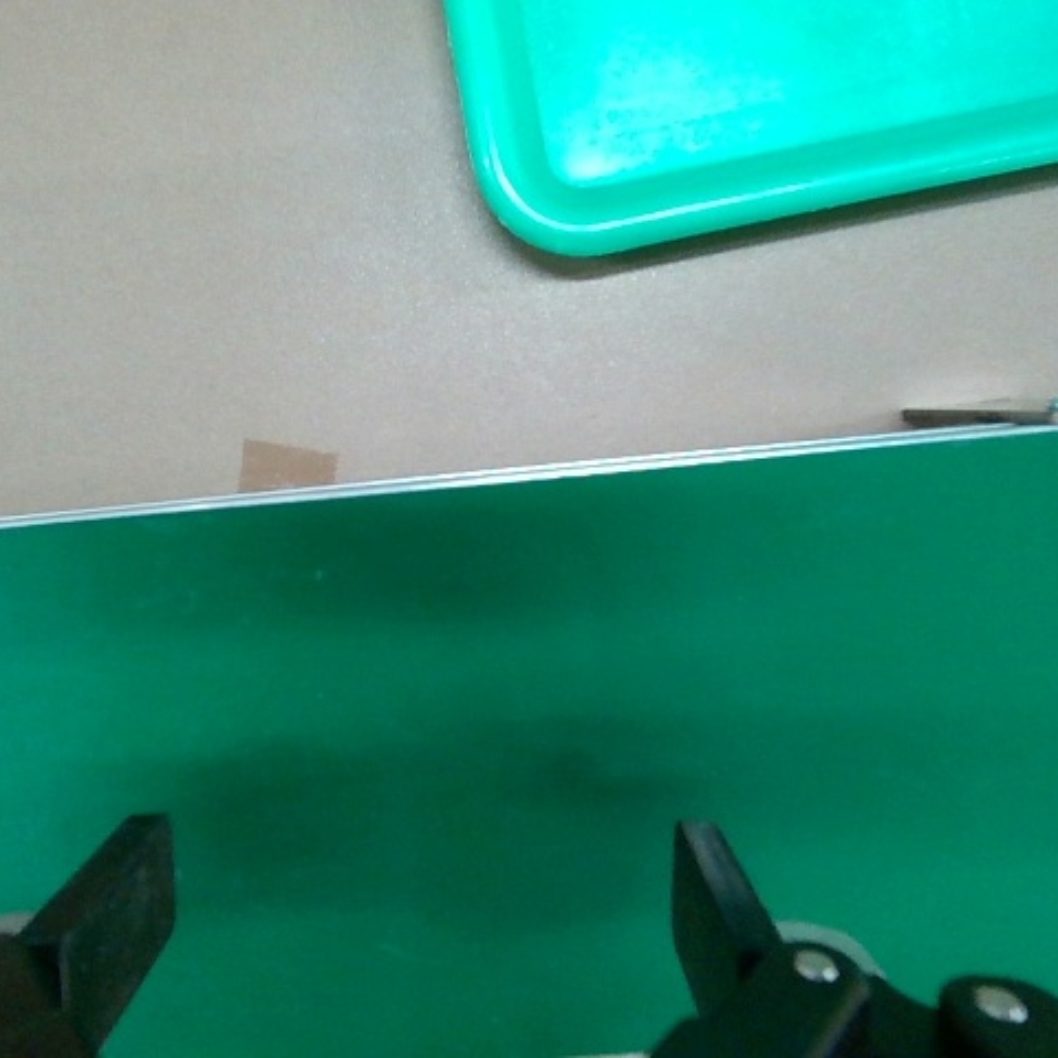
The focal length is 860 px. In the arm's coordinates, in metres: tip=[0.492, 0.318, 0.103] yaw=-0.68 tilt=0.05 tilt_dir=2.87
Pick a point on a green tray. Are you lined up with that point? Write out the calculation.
Green tray: at (629, 122)
Where the gripper would land: (446, 759)
Offset right in the image ~ 0.051 m
Offset up in the image ~ 0.164 m
Image right, in the arm's axes = (cos(yaw), sin(yaw)) = (cos(-0.68), sin(-0.68)) = (0.778, -0.629)
Image up, in the arm's axes = (-sin(yaw), cos(yaw)) = (0.629, 0.778)
Move = offset right * image right + offset up * image up = 0.051 * (0.778, -0.629) + 0.164 * (0.629, 0.778) = (0.143, 0.096) m
Goal = tip + move = (0.492, 0.318) + (0.143, 0.096) = (0.635, 0.414) m
Distance to move = sqrt(0.143**2 + 0.096**2) = 0.172 m
Lined up (within 0.02 m)? 0.172 >= 0.02, so no
